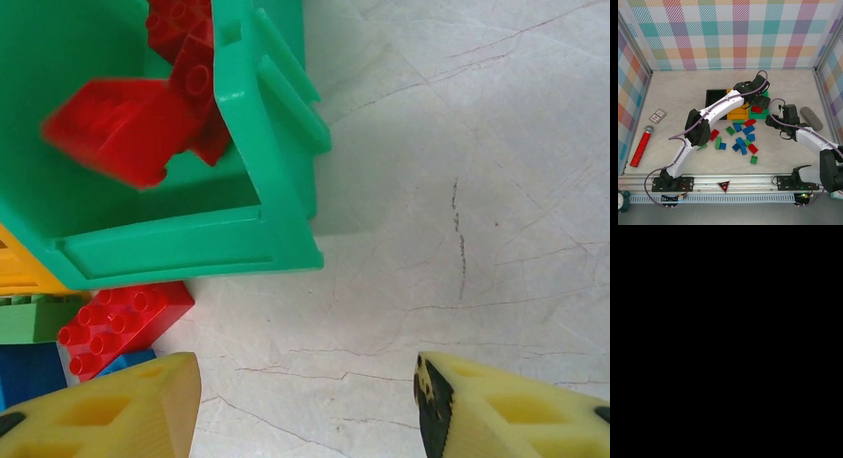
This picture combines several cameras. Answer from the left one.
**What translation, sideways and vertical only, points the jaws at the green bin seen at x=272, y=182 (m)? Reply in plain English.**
Lining up the fingers on the green bin seen at x=272, y=182 means moving them 0.010 m left and 0.037 m up.

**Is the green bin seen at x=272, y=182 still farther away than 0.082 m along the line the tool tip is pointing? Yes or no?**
no

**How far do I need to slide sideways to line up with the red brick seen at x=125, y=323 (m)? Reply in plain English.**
Laterally, the red brick seen at x=125, y=323 lies away from the gripper tips by 0.080 m left.

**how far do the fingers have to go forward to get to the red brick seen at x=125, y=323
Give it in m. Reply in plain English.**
The forward offset of the red brick seen at x=125, y=323 from the gripper's fingertips along the gripper's axis is 0.063 m.

